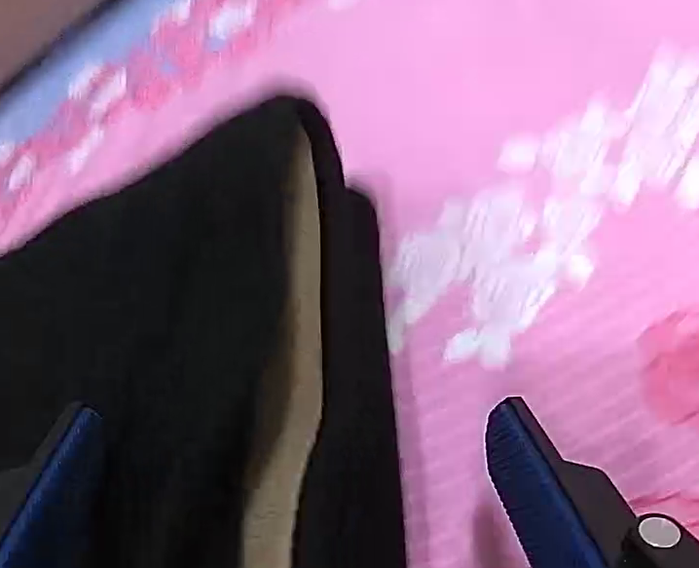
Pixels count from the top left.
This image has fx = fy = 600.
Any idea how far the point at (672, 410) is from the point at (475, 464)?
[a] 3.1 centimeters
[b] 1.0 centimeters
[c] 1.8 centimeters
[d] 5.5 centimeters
d
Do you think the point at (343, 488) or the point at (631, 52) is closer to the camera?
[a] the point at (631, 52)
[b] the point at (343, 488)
b
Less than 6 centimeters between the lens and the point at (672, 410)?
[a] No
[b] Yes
a
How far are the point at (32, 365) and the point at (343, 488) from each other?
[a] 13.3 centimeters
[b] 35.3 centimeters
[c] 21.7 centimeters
a
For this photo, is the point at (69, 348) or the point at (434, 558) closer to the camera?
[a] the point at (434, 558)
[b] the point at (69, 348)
a
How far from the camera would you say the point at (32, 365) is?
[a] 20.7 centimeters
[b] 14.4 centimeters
a
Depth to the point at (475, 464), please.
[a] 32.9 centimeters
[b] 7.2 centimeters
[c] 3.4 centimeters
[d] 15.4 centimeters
d
